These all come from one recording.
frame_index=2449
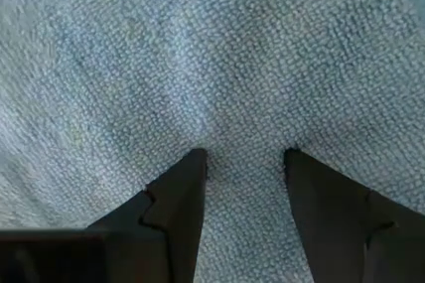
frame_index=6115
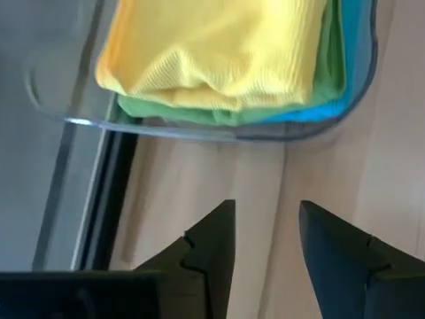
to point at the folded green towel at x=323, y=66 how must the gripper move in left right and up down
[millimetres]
right 29 millimetres / up 52 millimetres

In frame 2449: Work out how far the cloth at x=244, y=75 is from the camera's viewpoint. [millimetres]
about 85 millimetres

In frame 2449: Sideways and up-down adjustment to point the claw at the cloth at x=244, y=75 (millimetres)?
left 3 millimetres / up 34 millimetres

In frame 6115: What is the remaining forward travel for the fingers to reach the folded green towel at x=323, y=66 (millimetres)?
about 49 millimetres

